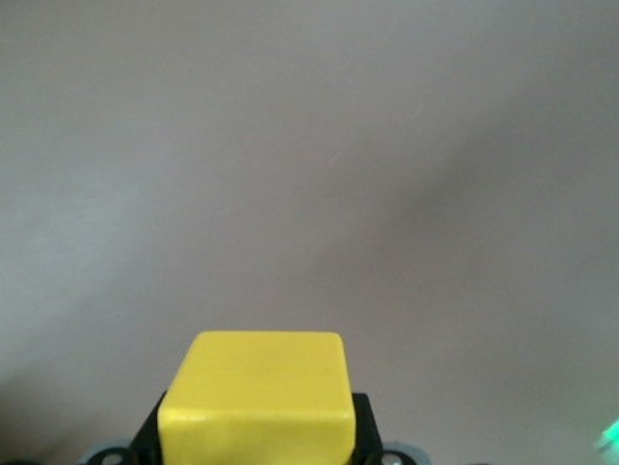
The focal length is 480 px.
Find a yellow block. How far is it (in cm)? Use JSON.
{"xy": [256, 414], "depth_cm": 12.2}
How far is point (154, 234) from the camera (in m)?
0.494
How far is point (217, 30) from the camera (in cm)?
47.2
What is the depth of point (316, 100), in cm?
49.2
